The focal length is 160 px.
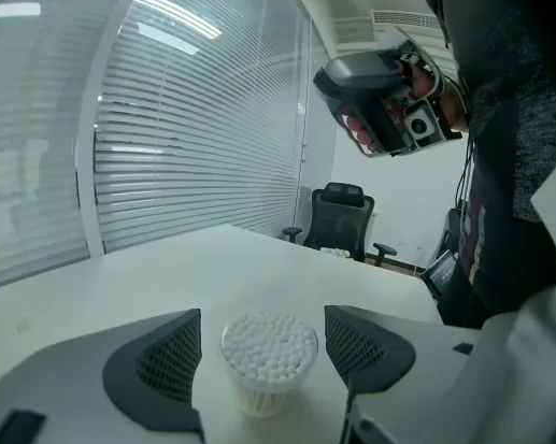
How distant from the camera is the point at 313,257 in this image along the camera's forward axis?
1.203 feet

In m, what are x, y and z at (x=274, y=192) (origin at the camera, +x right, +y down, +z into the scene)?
(-0.016, -0.158, 0.873)

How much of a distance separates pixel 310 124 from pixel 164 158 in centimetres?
108.0

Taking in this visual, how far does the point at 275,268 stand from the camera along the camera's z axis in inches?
12.07

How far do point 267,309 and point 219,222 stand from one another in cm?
43.3

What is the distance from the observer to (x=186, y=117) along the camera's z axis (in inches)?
14.72

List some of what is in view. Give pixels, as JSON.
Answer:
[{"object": "cotton swab container", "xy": [267, 357]}]

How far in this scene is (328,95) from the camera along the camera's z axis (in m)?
0.114

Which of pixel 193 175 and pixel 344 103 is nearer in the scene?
pixel 344 103

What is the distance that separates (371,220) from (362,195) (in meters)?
0.345

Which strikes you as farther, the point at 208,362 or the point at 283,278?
the point at 283,278

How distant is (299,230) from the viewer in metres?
0.999

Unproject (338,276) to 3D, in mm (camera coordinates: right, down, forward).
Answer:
(116, 103, 293)

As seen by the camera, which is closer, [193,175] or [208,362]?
[208,362]

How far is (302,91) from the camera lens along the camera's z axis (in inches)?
36.25

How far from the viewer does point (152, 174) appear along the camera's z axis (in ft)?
1.091

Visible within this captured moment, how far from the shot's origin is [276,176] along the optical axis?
0.864m

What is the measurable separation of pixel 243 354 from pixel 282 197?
91.2cm
